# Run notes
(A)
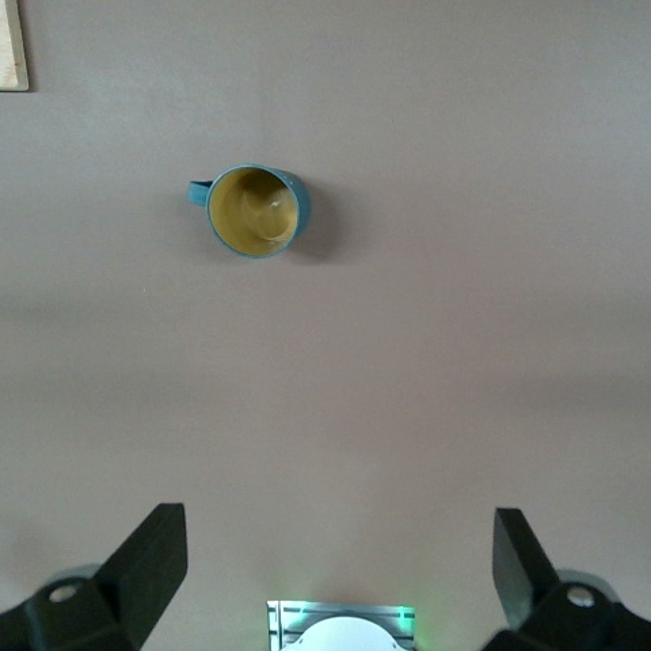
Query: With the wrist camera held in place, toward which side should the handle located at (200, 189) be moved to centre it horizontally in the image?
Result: right
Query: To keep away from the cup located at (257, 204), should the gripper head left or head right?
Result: right
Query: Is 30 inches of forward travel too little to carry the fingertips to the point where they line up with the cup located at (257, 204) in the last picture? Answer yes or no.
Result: no
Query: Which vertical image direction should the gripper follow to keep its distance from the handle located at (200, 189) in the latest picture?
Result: down
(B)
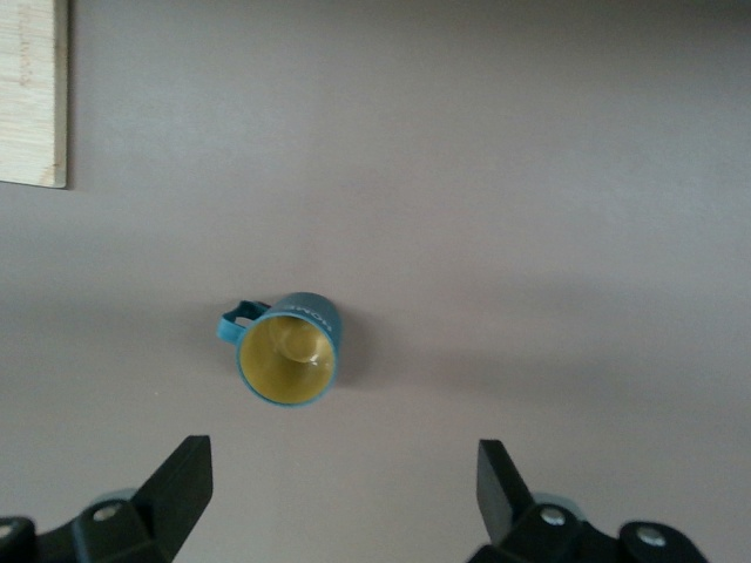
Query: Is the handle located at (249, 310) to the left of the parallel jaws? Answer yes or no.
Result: yes
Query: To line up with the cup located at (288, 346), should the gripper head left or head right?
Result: left
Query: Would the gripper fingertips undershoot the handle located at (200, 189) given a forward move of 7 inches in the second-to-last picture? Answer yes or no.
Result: yes
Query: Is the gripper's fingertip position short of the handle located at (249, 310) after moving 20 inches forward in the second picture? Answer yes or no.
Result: no
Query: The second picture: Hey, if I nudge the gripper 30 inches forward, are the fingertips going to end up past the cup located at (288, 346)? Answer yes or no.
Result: yes
